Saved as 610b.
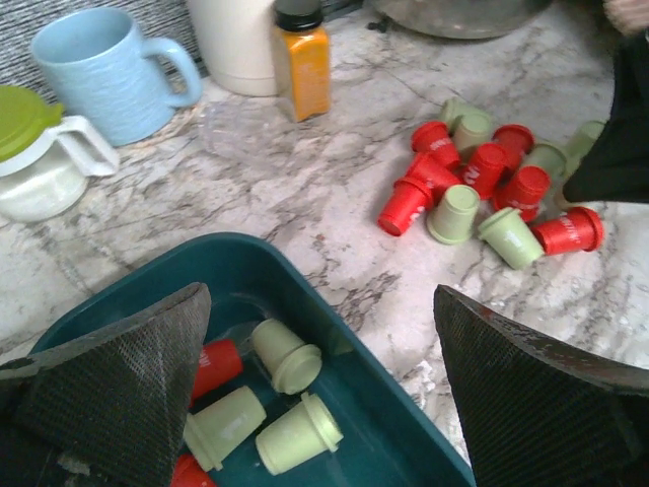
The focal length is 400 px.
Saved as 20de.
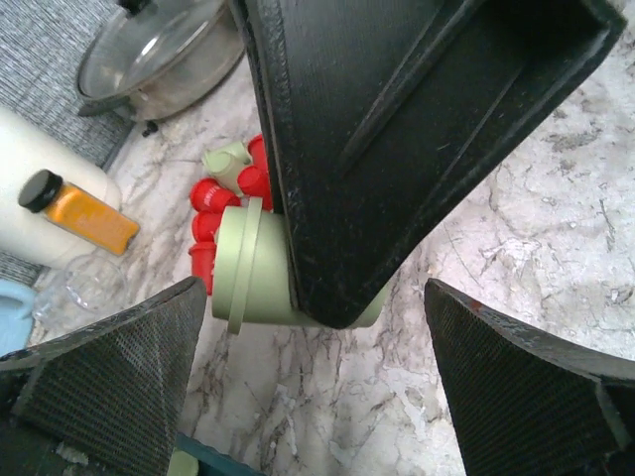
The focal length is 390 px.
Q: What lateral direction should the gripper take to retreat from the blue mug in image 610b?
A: Right
